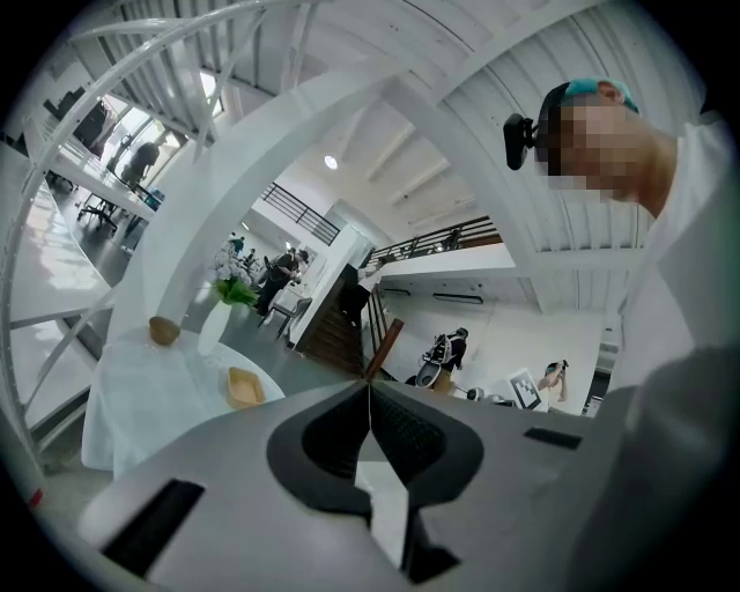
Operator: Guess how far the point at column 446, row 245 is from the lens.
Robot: About 3.43 m.
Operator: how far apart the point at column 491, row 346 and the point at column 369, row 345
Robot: About 2.42 m.
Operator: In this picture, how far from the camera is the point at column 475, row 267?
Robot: About 2.32 m.
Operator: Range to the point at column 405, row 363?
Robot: About 3.80 m.
